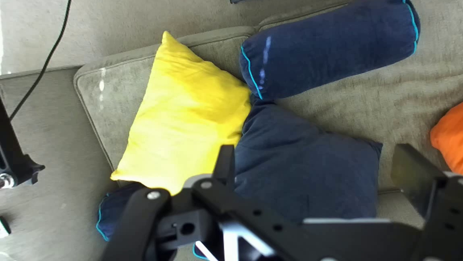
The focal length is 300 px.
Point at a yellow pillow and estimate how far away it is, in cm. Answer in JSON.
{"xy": [194, 110], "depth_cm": 73.6}
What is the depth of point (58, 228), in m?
0.842
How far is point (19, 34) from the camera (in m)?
1.349
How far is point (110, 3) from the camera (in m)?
1.271
